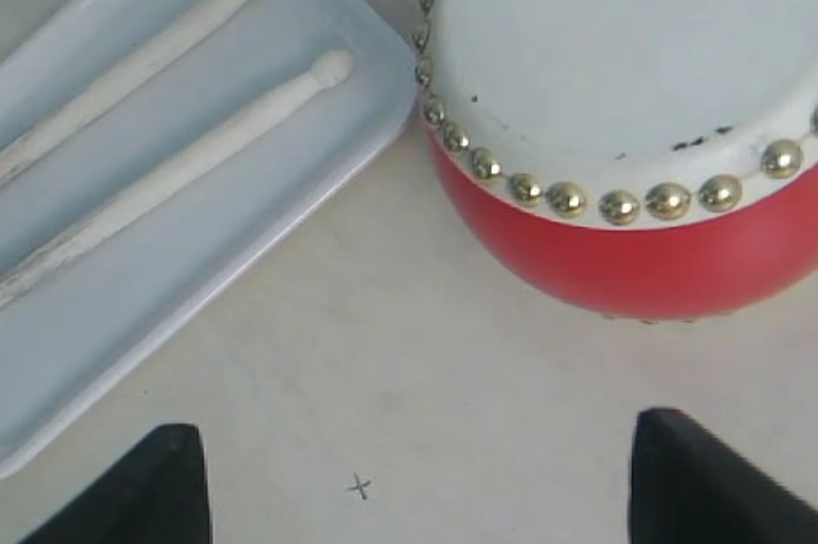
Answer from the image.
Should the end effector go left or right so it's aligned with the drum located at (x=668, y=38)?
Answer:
Right
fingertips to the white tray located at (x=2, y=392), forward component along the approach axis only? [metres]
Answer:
0.237 m
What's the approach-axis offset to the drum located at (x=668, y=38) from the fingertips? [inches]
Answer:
4.4 in
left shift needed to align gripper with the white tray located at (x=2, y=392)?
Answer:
Yep
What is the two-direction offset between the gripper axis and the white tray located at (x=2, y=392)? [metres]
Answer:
0.173 m left / 0.123 m down
